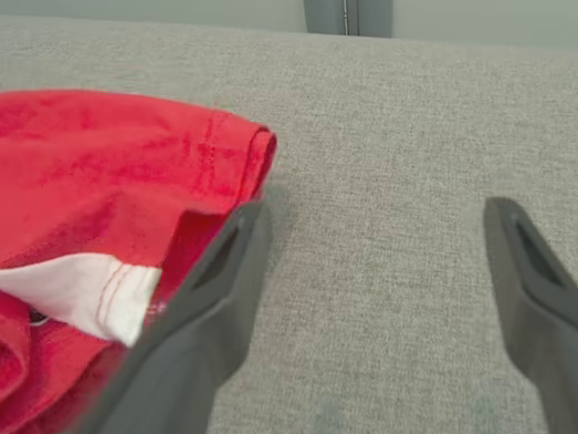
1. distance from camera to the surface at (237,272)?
95 mm
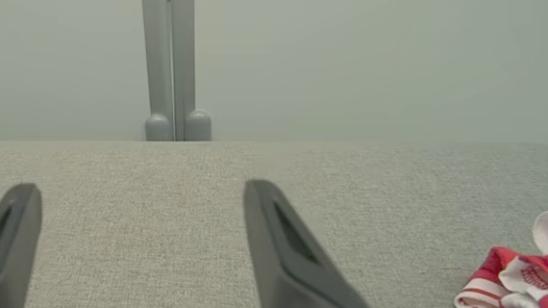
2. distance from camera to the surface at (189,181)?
396 mm
